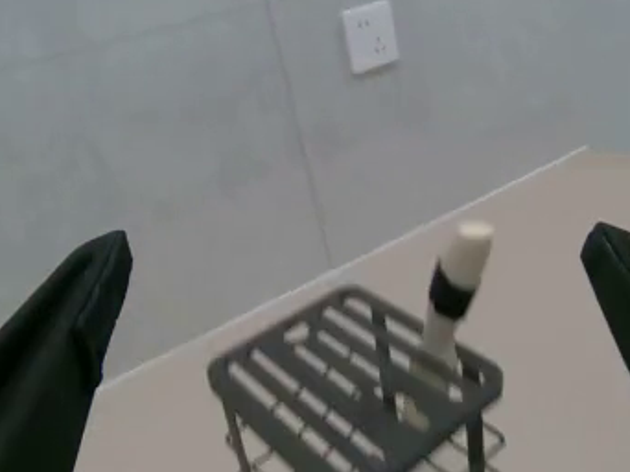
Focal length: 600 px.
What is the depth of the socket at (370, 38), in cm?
80.9
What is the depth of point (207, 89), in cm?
74.7
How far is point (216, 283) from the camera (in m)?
0.82
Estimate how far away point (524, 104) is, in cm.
107.2
